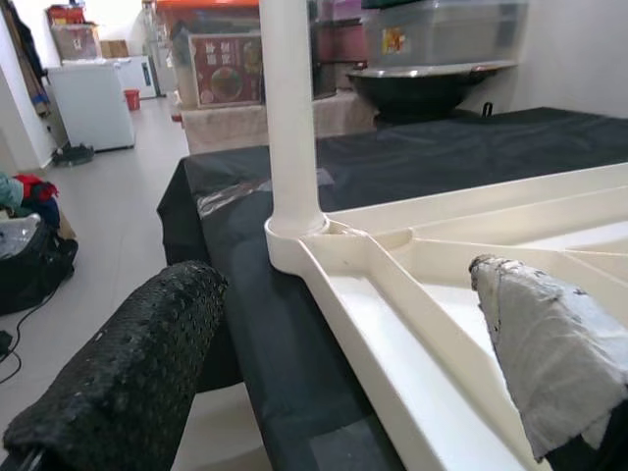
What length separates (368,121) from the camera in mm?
1124

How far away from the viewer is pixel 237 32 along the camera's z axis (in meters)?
1.067

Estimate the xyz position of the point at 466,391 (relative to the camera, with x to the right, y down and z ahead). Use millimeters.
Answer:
(70, 76, 193)

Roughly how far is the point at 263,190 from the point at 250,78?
29.19 inches

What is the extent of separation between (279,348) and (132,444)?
192mm

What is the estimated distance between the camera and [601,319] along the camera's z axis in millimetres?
66

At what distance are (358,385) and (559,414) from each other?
6.53 inches

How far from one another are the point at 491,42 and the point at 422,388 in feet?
3.199

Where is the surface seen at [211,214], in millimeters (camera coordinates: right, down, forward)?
(-123, -23, 446)

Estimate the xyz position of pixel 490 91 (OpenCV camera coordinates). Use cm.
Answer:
(44.5, -37.9, 105.1)

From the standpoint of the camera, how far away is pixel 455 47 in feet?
2.972

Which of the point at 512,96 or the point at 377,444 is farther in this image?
the point at 512,96

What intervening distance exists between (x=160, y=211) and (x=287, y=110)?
487 millimetres

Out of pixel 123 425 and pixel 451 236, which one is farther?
pixel 451 236

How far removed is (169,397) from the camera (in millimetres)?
71

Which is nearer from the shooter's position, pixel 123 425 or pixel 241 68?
pixel 123 425

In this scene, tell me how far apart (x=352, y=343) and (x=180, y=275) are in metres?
0.157

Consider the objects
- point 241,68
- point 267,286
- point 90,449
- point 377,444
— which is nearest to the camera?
point 90,449

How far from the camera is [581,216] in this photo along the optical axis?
36.5 centimetres

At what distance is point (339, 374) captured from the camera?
229 mm

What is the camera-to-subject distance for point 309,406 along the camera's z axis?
0.211 m

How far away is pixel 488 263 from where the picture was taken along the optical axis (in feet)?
0.307

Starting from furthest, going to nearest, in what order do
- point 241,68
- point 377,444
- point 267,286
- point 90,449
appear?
point 241,68 → point 267,286 → point 377,444 → point 90,449
